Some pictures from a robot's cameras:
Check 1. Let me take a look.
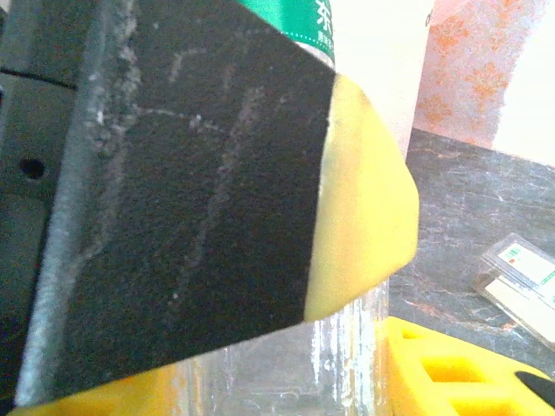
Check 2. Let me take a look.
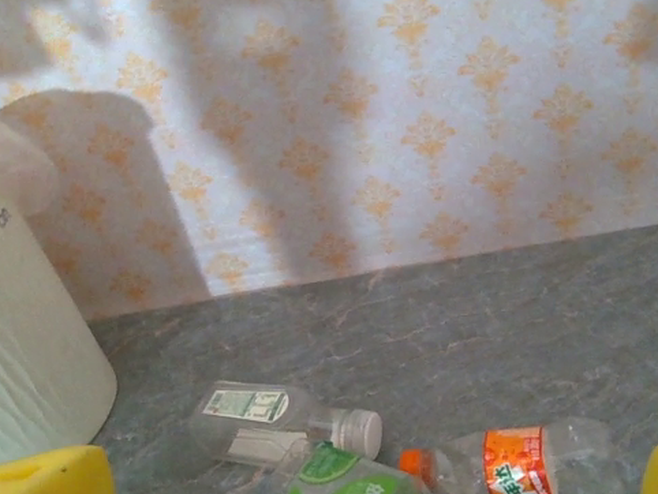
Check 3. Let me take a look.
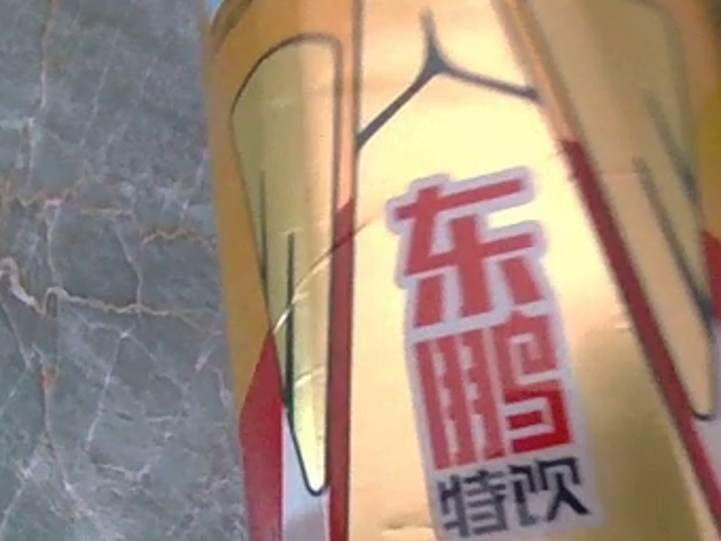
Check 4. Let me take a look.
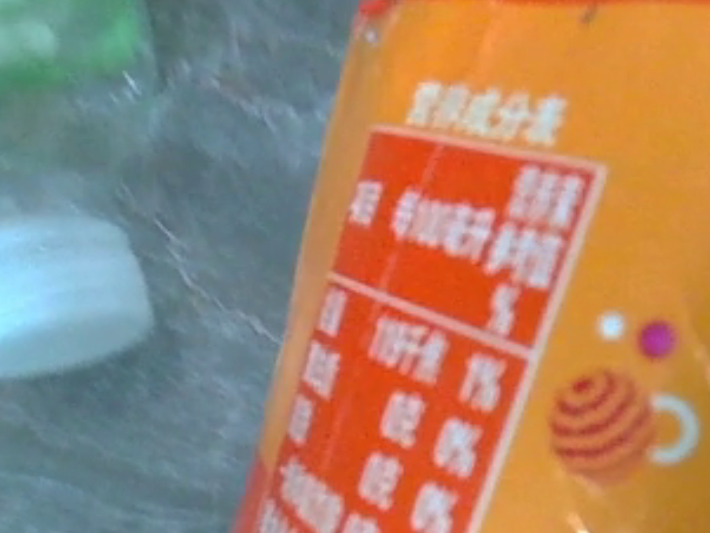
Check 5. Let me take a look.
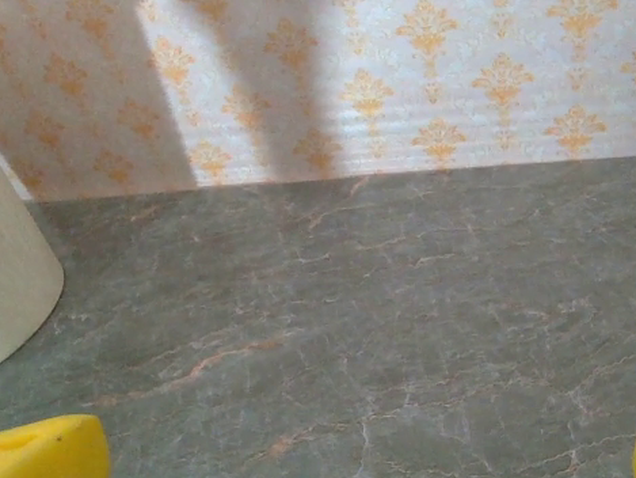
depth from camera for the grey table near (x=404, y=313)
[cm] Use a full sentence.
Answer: The estimated depth of the grey table near (x=404, y=313) from the camera is 44.5 cm.
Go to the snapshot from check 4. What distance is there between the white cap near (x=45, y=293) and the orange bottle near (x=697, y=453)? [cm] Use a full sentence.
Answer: The Euclidean distance from the white cap near (x=45, y=293) to the orange bottle near (x=697, y=453) measures 13.3 cm.
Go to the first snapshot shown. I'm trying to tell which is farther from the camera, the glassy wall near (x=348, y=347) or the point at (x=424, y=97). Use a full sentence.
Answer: Between the glassy wall near (x=348, y=347) and the point at (x=424, y=97), the object deeper in the scene is the point at (x=424, y=97).
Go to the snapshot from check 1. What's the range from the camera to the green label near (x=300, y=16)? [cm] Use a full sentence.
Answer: The scene depth at the green label near (x=300, y=16) is 9.4 cm.
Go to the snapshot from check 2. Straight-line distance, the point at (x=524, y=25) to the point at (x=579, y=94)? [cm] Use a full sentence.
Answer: Going straight from the point at (x=524, y=25) to the point at (x=579, y=94) covers 9.4 cm.
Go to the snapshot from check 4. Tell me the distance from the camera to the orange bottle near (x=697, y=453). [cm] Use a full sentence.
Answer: The range from the camera to the orange bottle near (x=697, y=453) is 4.6 cm.
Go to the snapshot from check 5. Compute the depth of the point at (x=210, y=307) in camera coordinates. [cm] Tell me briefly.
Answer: The point at (x=210, y=307) is at a depth of 51.1 cm.
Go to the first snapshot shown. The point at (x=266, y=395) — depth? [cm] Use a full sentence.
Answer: The estimated depth of the point at (x=266, y=395) from the camera is 7.3 cm.
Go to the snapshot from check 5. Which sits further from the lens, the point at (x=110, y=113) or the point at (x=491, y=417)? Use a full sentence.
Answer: Ranking the point at (x=491, y=417) and the point at (x=110, y=113) by depth, the farther comes out as the point at (x=110, y=113).
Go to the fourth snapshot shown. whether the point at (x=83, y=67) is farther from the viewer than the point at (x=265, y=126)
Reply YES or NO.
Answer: NO
